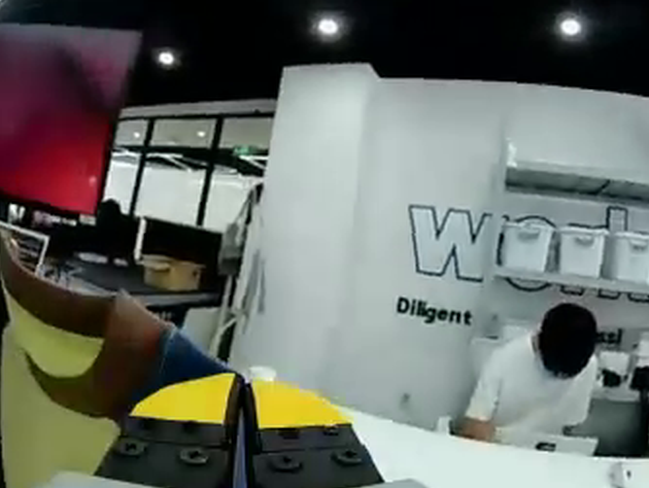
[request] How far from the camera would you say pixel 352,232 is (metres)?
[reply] 2.83 m
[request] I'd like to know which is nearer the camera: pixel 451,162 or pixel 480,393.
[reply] pixel 480,393
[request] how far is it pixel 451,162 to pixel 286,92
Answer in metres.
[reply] 1.38 m
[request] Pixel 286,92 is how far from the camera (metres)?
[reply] 3.06 m
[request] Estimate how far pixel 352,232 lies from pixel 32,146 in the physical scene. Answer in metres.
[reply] 2.34 m
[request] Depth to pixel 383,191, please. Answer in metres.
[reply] 2.91 m
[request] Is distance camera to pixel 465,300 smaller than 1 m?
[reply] no
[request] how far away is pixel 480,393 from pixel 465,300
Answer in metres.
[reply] 1.40 m
